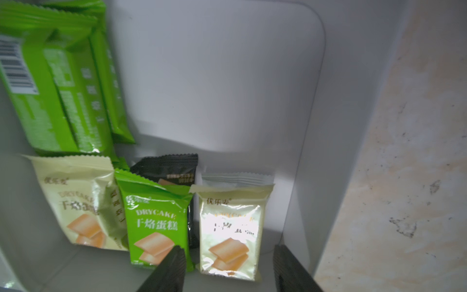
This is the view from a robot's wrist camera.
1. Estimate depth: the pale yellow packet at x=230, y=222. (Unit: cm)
10.6 centimetres
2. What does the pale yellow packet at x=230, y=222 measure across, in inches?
1.6 inches
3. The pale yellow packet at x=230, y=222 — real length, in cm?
6.3 centimetres
